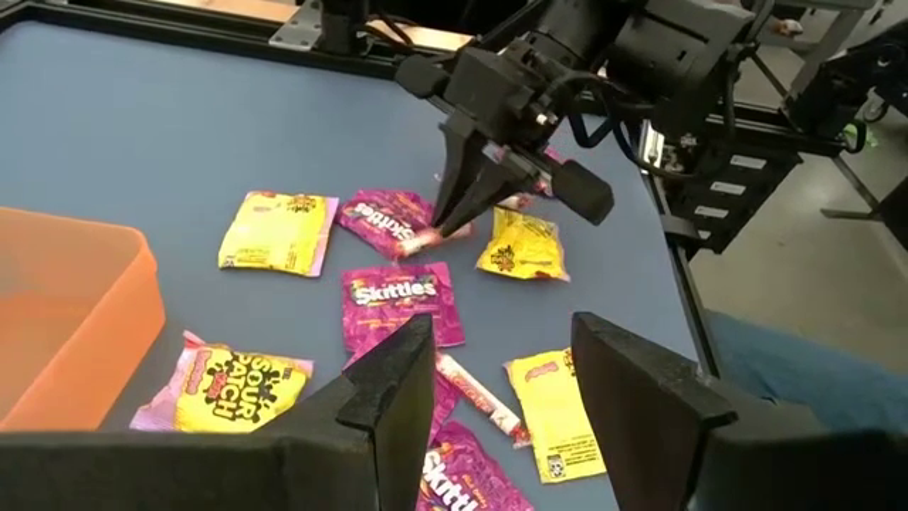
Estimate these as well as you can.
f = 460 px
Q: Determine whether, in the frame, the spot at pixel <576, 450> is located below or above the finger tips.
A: Below
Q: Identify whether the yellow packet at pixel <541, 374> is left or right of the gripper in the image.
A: right
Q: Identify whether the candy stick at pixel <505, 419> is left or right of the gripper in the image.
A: right
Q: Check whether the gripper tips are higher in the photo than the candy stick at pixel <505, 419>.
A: Yes
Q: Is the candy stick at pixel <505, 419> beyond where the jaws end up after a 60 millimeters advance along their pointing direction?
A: Yes
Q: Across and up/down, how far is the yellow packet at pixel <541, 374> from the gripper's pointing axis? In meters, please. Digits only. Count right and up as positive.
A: (0.045, -0.119)
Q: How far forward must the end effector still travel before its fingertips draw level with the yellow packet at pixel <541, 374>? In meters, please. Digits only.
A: 0.164
